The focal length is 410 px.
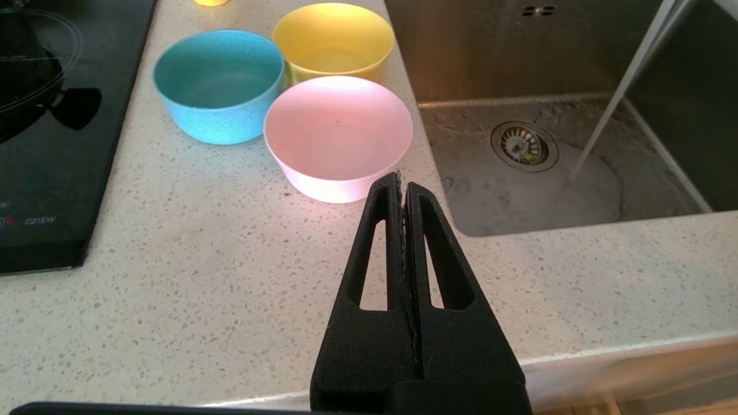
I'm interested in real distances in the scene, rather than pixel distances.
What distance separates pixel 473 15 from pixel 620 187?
372mm

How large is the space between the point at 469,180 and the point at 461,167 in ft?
0.090

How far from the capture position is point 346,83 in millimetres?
365

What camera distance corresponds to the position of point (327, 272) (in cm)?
30.8

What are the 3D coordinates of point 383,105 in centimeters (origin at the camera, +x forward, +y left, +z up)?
(36.1, -1.1, 9.2)

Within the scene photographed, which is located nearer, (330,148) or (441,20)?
(330,148)

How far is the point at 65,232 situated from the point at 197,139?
0.131 meters

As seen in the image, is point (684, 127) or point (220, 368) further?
point (684, 127)

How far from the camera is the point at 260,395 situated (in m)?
0.256

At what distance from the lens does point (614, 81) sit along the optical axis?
787mm

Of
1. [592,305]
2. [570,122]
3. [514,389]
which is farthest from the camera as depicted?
[570,122]

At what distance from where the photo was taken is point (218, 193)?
0.342 metres

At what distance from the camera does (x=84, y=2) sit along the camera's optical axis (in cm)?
47.3

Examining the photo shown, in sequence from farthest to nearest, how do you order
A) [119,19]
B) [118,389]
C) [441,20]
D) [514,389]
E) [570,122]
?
[570,122] → [441,20] → [119,19] → [118,389] → [514,389]

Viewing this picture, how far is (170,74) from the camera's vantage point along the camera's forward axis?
1.190 ft

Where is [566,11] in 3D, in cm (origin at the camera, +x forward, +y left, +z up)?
(65.1, -31.5, 31.5)

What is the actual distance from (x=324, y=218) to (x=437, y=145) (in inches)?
16.57

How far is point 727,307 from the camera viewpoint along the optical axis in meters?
0.315

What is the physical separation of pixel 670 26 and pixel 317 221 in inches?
28.61

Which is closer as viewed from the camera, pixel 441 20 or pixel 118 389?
pixel 118 389

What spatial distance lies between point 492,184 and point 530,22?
10.52 inches

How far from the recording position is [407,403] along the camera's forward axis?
65 mm

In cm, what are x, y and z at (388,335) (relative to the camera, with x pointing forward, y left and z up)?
(8.0, -0.4, -2.5)
